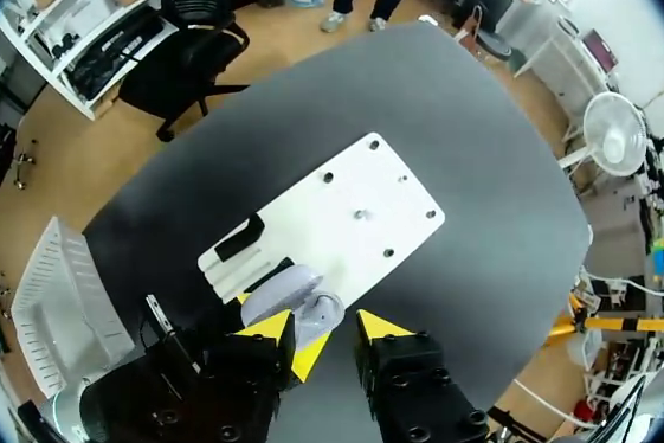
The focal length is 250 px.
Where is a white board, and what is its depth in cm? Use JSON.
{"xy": [350, 226], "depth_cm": 30.9}
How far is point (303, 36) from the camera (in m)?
1.318
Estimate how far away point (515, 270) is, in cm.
33.0
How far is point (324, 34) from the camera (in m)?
1.337
